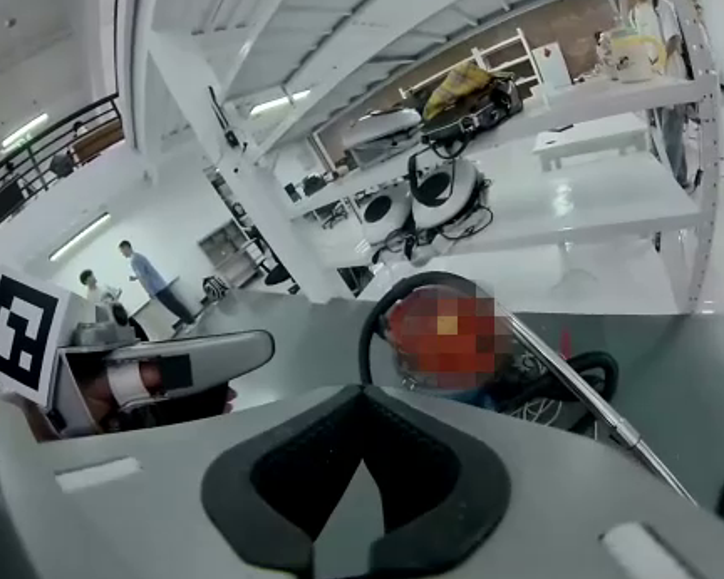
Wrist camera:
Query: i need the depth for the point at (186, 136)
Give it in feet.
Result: 9.5
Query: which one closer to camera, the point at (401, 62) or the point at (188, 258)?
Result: point at (401, 62)
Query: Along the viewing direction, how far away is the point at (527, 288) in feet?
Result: 3.9
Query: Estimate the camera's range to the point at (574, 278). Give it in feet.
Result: 3.4
